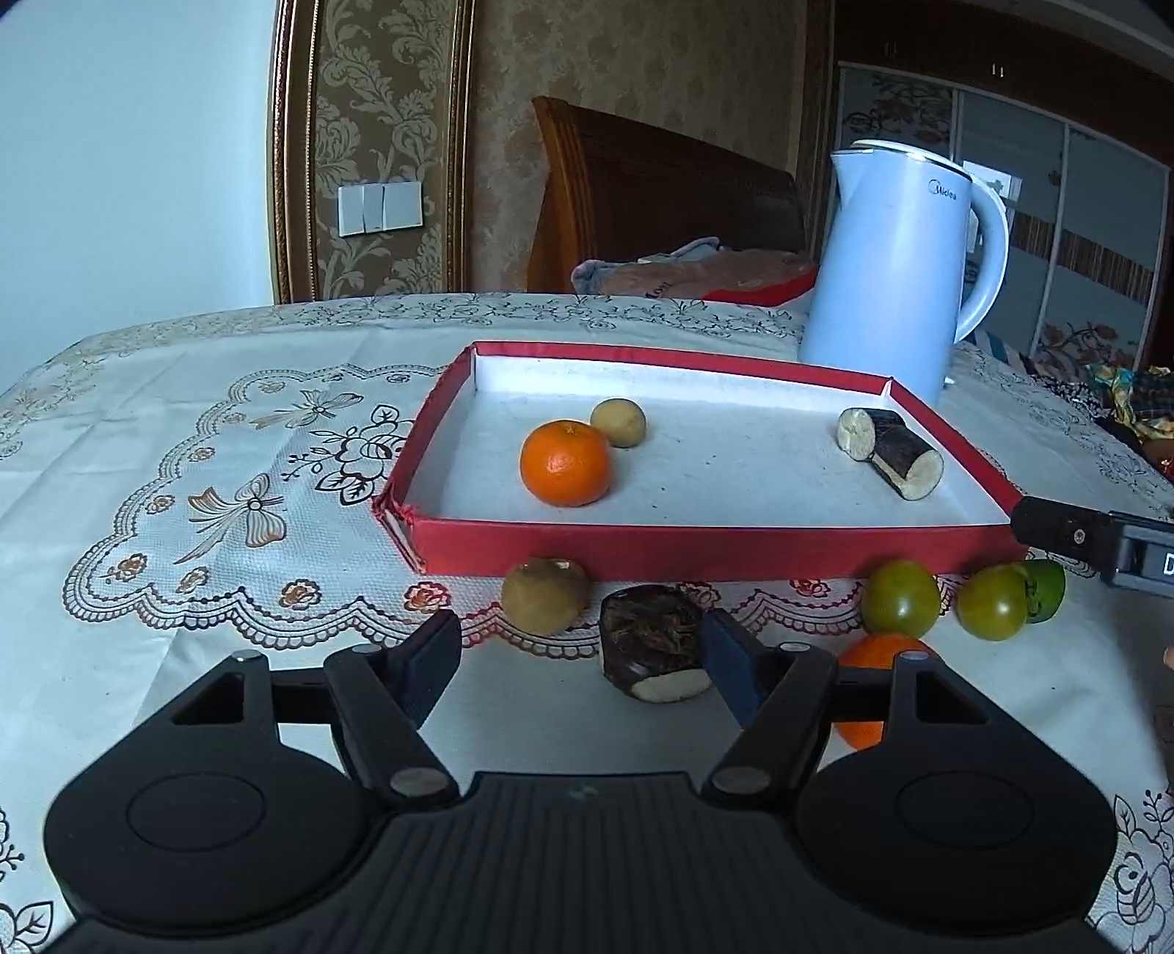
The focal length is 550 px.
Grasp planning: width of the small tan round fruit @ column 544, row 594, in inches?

1.2 inches.

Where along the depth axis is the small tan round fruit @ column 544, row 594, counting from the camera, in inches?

7.2 inches.

